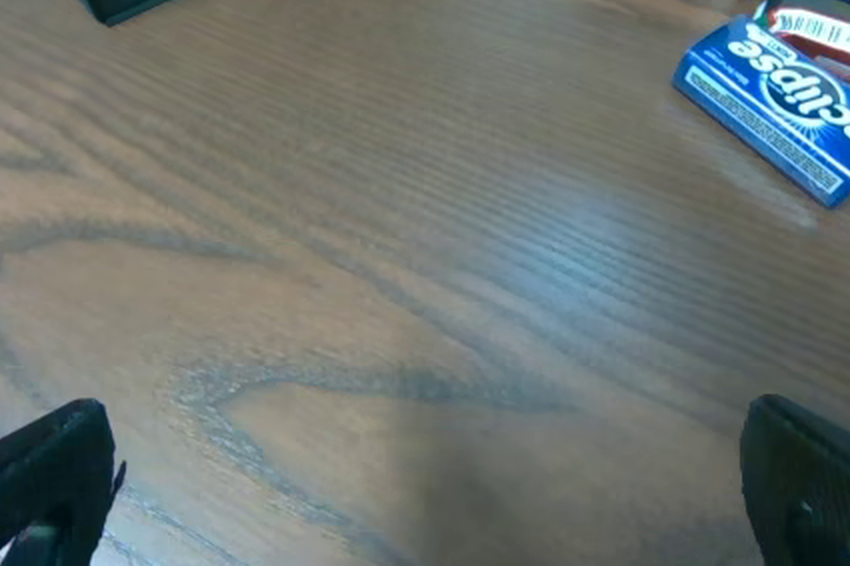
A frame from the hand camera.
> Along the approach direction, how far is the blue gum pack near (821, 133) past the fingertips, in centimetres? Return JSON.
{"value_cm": 14.6}
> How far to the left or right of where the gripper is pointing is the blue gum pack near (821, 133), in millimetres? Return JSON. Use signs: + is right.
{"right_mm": 140}
